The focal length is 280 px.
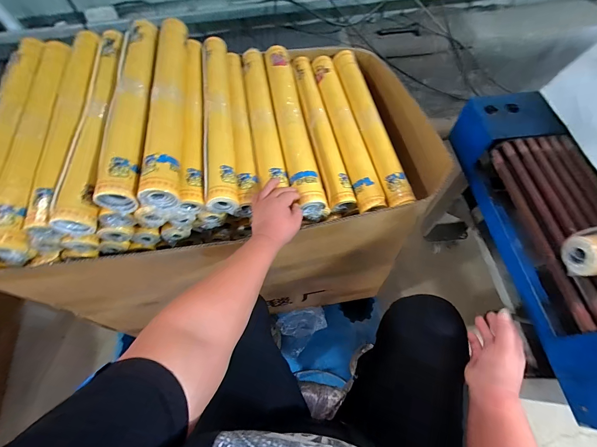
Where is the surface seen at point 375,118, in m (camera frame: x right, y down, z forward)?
(0.198, -0.271, 0.710)

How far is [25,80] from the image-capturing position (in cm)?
61.5

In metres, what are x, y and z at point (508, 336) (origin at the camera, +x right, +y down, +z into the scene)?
(0.302, 0.163, 0.398)

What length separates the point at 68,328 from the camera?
111.6cm

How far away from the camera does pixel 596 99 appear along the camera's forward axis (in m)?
0.509

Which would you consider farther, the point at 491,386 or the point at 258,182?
the point at 258,182

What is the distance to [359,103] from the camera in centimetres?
72.8

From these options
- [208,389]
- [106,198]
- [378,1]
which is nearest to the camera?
[208,389]

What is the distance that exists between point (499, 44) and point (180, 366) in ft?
5.858

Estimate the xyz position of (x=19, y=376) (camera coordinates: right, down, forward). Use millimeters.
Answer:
(-1050, 578, 1041)

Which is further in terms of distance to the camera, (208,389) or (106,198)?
(106,198)

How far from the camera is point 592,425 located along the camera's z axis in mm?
426

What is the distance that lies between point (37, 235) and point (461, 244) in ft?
4.303

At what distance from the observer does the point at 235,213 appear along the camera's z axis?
57.5 centimetres

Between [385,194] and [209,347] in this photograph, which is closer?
[209,347]

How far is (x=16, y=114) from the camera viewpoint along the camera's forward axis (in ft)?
1.919

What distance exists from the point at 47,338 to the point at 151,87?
1.099 metres

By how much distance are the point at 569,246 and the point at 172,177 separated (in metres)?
0.668

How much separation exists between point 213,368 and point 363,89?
734mm

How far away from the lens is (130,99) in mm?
575

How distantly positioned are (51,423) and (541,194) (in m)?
0.763

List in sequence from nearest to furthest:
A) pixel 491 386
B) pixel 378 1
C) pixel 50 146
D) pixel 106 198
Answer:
pixel 491 386 → pixel 106 198 → pixel 50 146 → pixel 378 1

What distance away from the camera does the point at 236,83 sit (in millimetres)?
720
